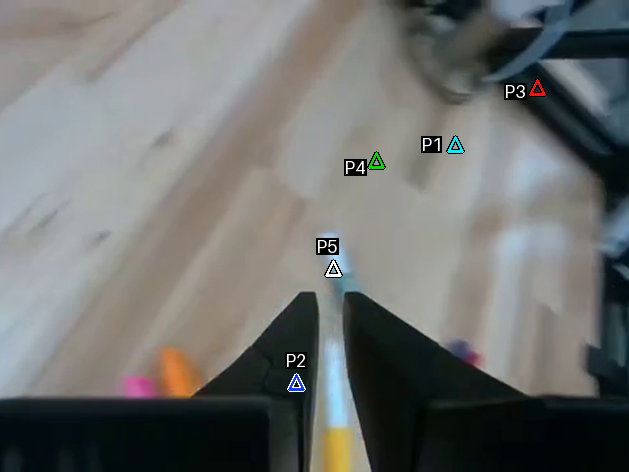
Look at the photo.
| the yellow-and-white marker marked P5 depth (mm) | 287 |
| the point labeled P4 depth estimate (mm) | 351 |
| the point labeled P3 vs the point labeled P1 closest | point labeled P1 |
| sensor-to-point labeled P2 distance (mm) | 62 |
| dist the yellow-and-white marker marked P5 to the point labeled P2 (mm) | 225 |
